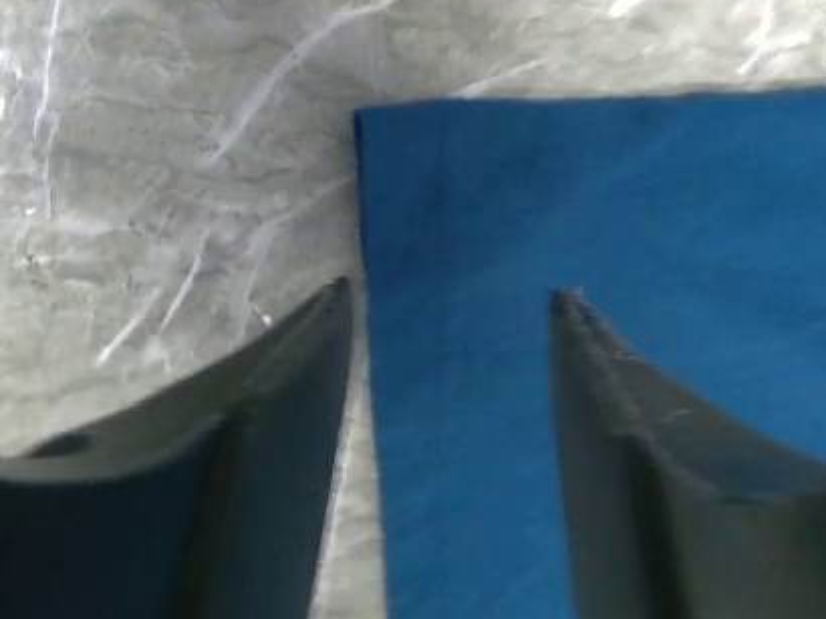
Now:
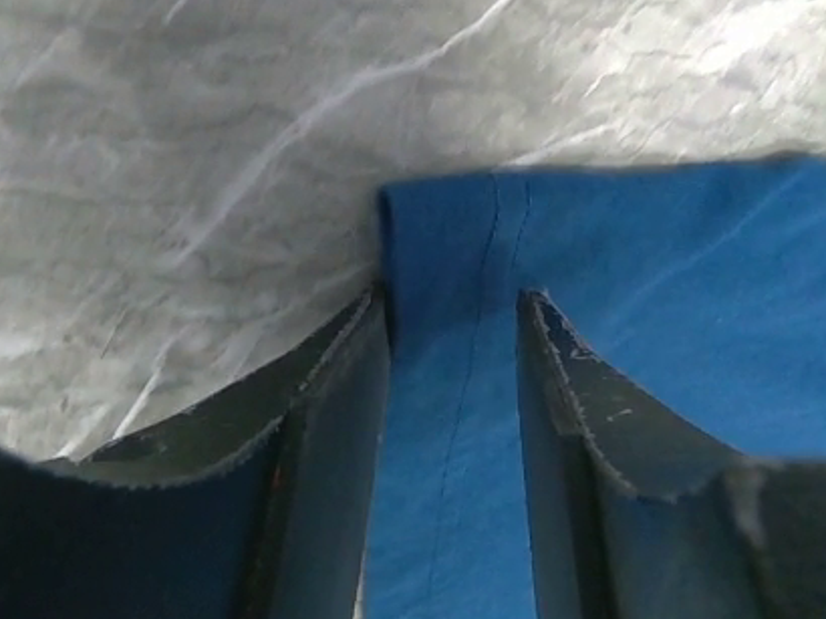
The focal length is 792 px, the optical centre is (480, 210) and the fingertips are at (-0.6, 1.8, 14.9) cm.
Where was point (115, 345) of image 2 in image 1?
[167, 232]
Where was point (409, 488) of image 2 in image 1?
[406, 388]
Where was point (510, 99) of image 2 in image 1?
[456, 37]
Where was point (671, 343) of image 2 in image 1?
[628, 265]
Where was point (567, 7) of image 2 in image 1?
out of view
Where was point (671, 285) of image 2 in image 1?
[614, 205]
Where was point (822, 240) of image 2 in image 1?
[748, 172]
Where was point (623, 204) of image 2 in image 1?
[561, 130]
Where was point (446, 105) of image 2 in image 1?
[405, 40]
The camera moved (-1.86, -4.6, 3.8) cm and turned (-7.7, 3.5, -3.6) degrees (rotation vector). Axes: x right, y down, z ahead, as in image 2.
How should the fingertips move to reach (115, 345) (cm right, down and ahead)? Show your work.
Match in image 1: (167, 232)
Lens distortion: small
With the camera's turn undone = (167, 232) rotated by (7.7, -3.5, 3.6) degrees = (110, 102)
Shift in y = 102 - 345 = -243 px
Pixels from centre = 102 - 210 = -108 px
Depth = (focal length × move down - pixels from centre × move ahead) / shift = (792 × (-4.6) - (-108) × 3.8) / (-243) = (-3643.2 - (-410.4)) / (-243) = -3232.8 / (-243) = 13.3 cm
Right of the camera = (x - centre x) × depth / focal length = (115 - 480) × 13.3 / 792 = -6.1 cm
Down from the camera = (y - centre y) × depth / focal length = (345 - 210) × 13.3 / 792 = 2.3 cm
From the fingertips = (right, down, depth) - fingertips = (-6.1, 2.3, 13.3) - (-0.6, 1.8, 14.9) = (-5.5, 0.5, -1.6) cm
Between the fingers? no
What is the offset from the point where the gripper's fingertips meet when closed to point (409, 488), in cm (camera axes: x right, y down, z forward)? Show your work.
Match in image 1: (406, 388)
Lens distortion: small
With the camera's turn undone = (406, 388) rotated by (7.7, -3.5, 3.6) degrees = (351, 273)
Shift in y = 273 - 488 = -215 px
Pixels from centre = 273 - 210 = 63 px
Depth = (focal length × move down - pixels from centre × move ahead) / shift = (792 × (-4.6) - 63 × 3.8) / (-215) = (-3643.2 - 239.4) / (-215) = -3882.6 / (-215) = 18.1 cm
Right of the camera = (x - centre x) × depth / focal length = (409 - 480) × 18.1 / 792 = -1.6 cm
Down from the camera = (y - centre y) × depth / focal length = (488 - 210) × 18.1 / 792 = 6.4 cm
From the fingertips = (right, down, depth) - fingertips = (-1.6, 6.4, 18.1) - (-0.6, 1.8, 14.9) = (-1.0, 4.6, 3.2) cm
Between the fingers? no
